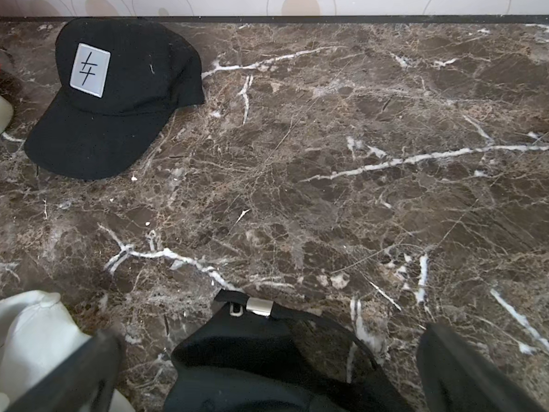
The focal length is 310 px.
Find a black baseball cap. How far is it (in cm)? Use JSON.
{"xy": [127, 66], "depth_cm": 35.3}
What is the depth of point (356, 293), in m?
0.27
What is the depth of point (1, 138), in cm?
40.8
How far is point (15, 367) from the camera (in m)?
0.23
